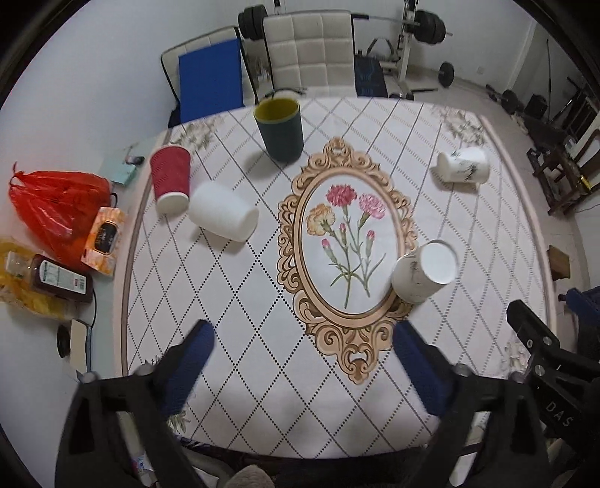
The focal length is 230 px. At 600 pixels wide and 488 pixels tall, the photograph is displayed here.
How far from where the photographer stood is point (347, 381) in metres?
0.268

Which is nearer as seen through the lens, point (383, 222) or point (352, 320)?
point (352, 320)

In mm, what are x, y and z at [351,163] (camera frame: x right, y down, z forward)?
(87, -158, 373)

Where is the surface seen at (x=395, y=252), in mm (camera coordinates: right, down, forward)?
(135, -3, 317)

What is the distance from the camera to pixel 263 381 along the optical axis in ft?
0.913

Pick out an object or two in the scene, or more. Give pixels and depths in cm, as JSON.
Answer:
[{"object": "patterned tablecloth", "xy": [224, 300], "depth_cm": 32.1}]

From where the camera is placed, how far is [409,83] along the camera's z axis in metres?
1.503

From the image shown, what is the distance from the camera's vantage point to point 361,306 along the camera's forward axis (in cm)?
29.8

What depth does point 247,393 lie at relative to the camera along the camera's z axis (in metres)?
0.274

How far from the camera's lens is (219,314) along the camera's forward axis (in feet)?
1.034

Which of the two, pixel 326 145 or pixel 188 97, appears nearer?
pixel 326 145

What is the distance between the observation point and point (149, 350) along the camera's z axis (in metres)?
0.305

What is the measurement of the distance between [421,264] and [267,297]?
206 mm

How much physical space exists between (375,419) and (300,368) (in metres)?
0.131

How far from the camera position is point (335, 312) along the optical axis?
0.300 m

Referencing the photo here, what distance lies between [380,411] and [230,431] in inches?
8.59

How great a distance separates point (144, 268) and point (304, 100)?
0.490m
